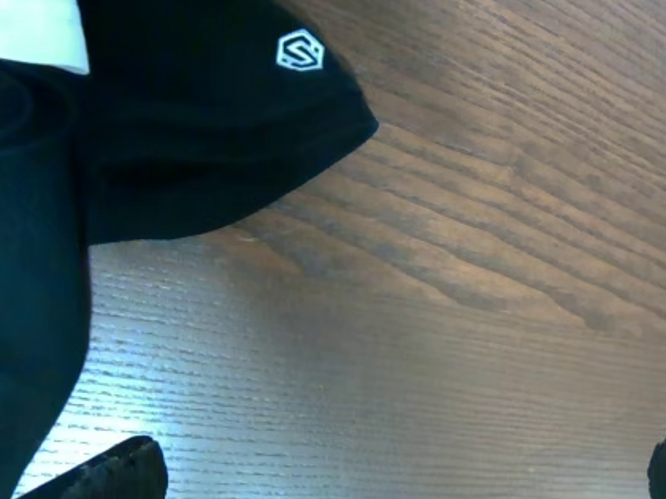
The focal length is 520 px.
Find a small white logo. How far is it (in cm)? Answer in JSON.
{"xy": [302, 49], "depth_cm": 19.3}
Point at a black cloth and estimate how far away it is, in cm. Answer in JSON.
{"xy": [143, 151], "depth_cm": 16.9}
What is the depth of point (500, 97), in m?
0.24
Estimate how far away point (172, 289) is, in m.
0.20
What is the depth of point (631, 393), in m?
0.31
